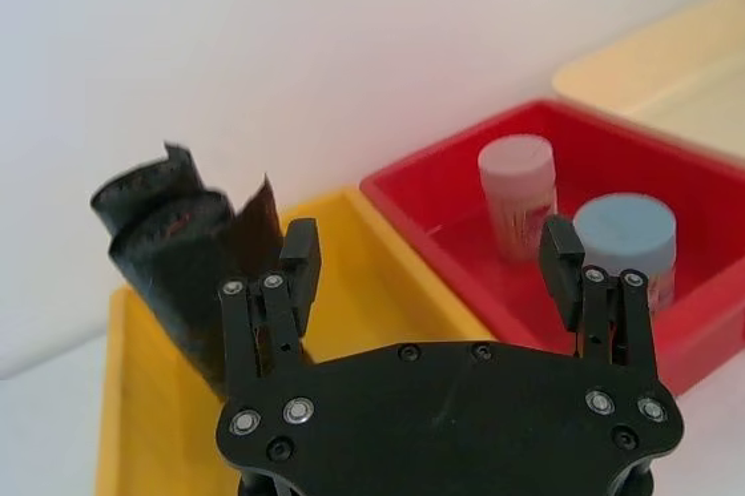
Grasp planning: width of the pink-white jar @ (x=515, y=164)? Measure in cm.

Just about 4.5 cm.

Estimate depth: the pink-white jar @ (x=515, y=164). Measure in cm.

34.2 cm or so.

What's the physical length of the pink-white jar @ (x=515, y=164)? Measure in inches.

3.3 in.

